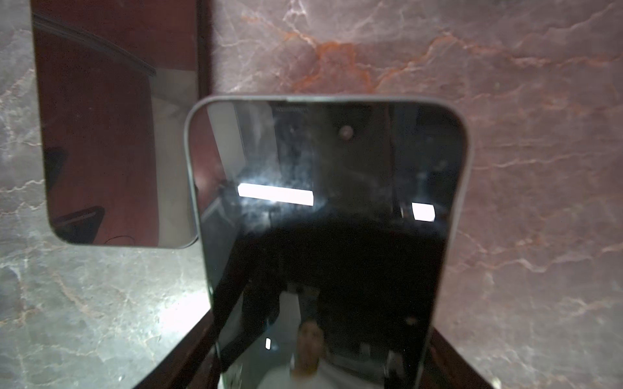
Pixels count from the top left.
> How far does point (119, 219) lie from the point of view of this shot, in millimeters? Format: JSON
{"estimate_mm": 96}
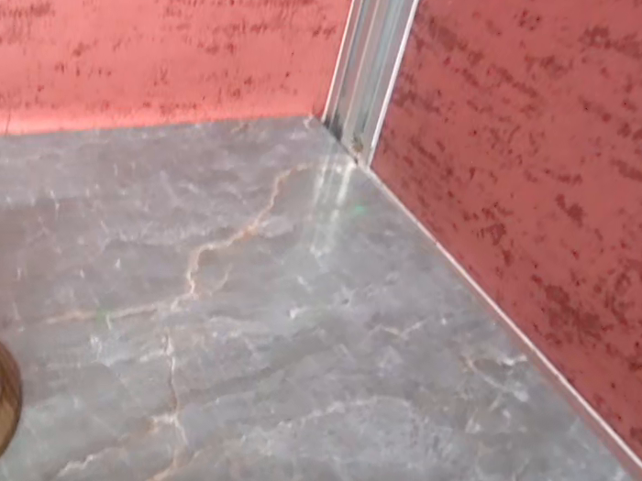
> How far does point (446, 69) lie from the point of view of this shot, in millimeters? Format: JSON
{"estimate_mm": 476}
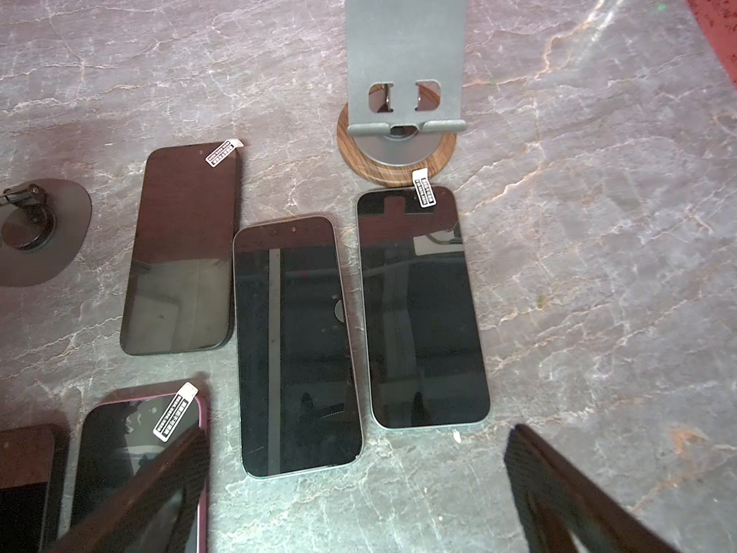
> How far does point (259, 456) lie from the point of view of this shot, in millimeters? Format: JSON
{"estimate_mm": 176}
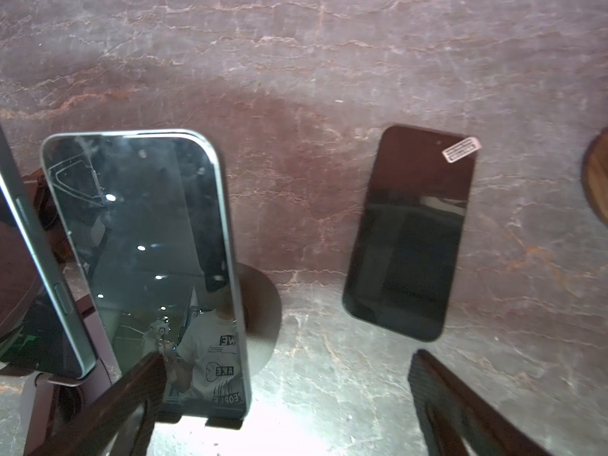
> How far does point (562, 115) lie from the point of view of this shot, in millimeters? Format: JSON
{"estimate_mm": 218}
